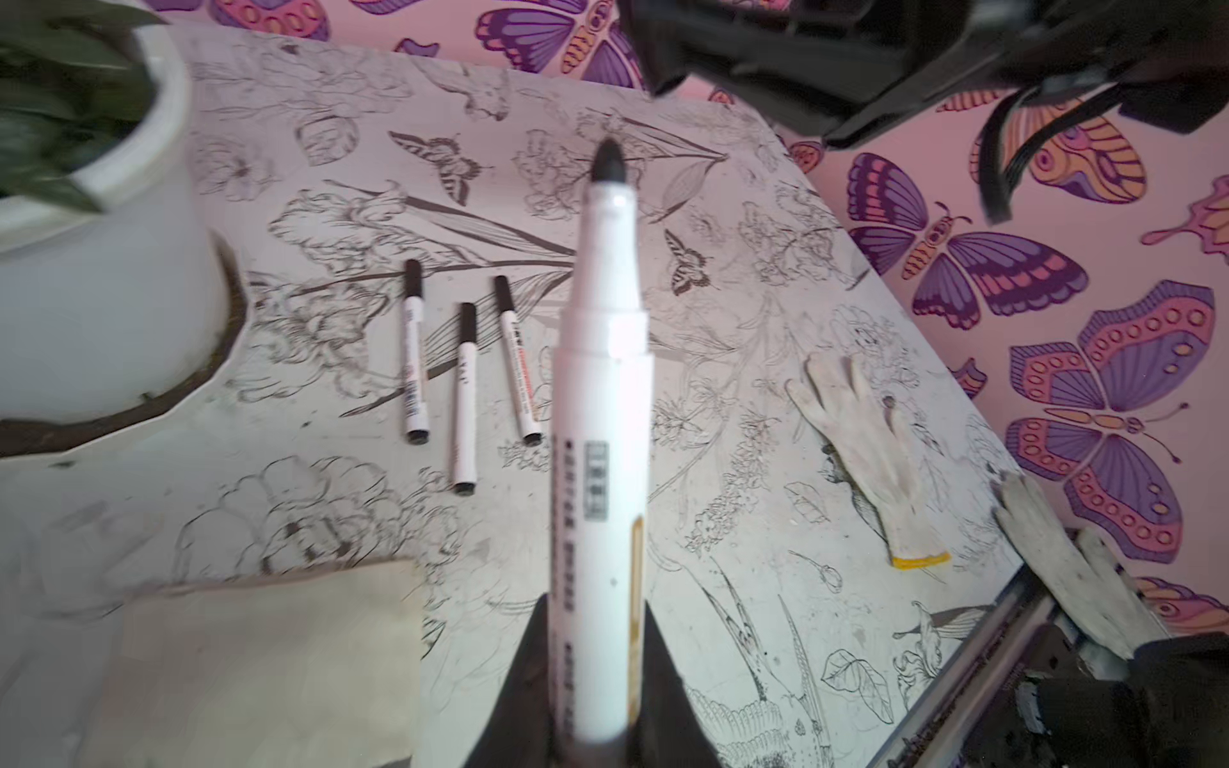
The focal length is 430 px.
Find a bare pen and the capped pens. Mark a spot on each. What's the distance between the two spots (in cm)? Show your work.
Bare pen: at (602, 399), depth ≈ 5.3 cm
Capped pens: at (466, 399), depth ≈ 29.7 cm
Gap across the image ≈ 8.8 cm
Depth gap = 29.7 - 5.3 = 24.4 cm
Straight-line distance = √(gap across the image² + depth gap²) = √(8.8² + 24.4²) = 25.9 cm
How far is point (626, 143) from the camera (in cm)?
54.6
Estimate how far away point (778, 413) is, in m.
0.426
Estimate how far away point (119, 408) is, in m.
0.225
